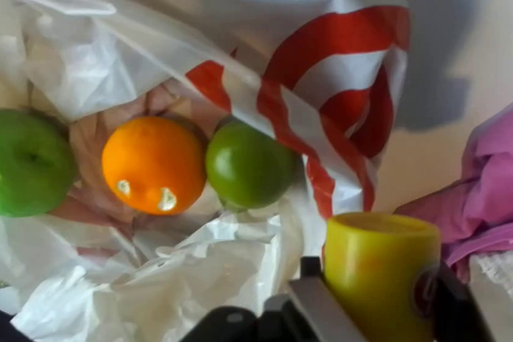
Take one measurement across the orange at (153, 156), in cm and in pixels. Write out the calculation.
Real size ~ 7.1 cm
Edges: (153, 116), (153, 214)
Size in the image = 214 - 116 = 98 px
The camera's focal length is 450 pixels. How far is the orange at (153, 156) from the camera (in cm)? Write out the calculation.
Distance = focal length * real size / size in the image = 450 * 7.1 / 98 = 32.6 cm
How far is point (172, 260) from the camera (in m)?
0.344
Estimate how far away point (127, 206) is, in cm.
39.3
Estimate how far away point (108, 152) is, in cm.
31.5
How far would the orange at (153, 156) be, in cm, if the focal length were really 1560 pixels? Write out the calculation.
Distance = focal length * real size / size in the image = 1560 * 7.1 / 98 = 113.0 cm
